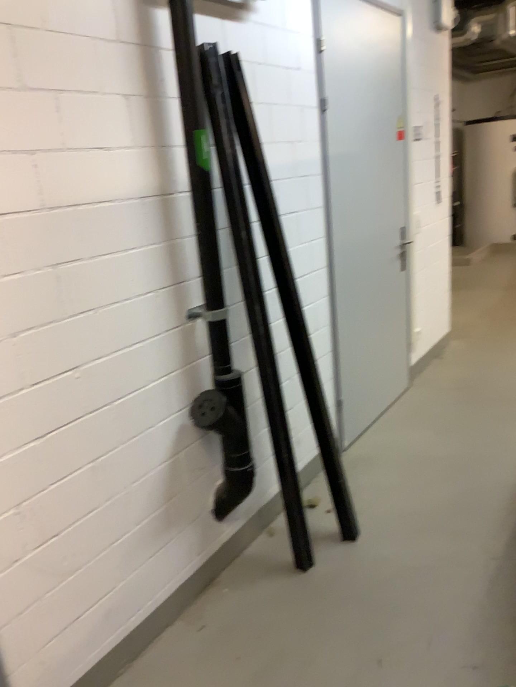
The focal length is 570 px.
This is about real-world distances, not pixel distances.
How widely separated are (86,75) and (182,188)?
0.47m

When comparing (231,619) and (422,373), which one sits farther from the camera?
(422,373)

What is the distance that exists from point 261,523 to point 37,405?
1.33 m

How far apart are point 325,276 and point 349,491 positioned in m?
1.05

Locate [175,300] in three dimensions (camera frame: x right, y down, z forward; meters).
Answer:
(-0.28, -0.12, 1.96)

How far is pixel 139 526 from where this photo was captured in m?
1.90

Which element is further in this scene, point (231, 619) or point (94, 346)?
point (231, 619)

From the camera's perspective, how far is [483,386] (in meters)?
3.85

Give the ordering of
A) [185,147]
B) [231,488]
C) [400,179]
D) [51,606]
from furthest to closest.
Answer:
1. [400,179]
2. [231,488]
3. [185,147]
4. [51,606]

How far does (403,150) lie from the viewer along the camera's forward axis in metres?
3.59

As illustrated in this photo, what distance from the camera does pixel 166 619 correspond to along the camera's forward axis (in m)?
2.05

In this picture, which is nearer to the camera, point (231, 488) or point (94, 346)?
point (94, 346)

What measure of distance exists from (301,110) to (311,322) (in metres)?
0.97

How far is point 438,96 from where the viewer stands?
400cm

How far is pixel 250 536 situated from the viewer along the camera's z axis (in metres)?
2.47

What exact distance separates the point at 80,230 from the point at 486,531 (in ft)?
6.46

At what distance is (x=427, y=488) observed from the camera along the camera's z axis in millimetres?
2742

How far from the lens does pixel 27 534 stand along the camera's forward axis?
1.55 meters

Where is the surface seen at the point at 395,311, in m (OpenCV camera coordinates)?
(0.87, -0.16, 3.62)

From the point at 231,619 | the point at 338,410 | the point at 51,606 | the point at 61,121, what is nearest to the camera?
the point at 61,121

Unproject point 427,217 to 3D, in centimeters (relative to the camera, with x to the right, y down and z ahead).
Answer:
(118, -83, 399)

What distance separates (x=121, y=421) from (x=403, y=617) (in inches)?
46.6

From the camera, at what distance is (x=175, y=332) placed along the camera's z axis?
1.98 meters
